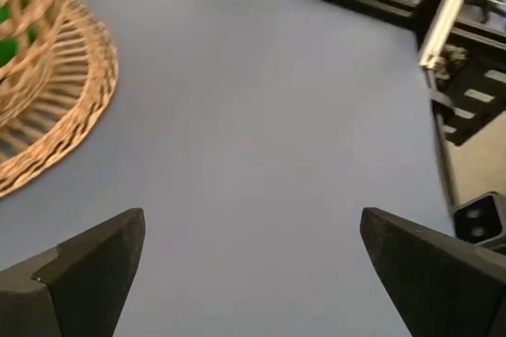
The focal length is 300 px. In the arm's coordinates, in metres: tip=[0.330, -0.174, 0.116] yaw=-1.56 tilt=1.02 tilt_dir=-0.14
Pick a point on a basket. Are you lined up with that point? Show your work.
Basket: at (4, 84)
Spot straight below the gripper: (194, 308)
Error right in the picture: about -0.144 m
Error up in the picture: about 0.114 m
Picture right, in the arm's axes = (cos(yaw), sin(yaw)) = (cos(-1.56), sin(-1.56)) = (0.011, -1.000)
Picture up, in the arm's axes = (-sin(yaw), cos(yaw)) = (1.000, 0.011)
Move = error right * picture right + error up * picture up = -0.144 * (0.011, -1.000) + 0.114 * (1.000, 0.011) = (0.112, 0.145) m
Target = tip + move = (0.330, -0.174) + (0.112, 0.145) = (0.442, -0.029) m
Length of the move = sqrt(0.112^2 + 0.145^2) = 0.183 m
Lined up (within 0.02 m)? 0.183 >= 0.02, so no
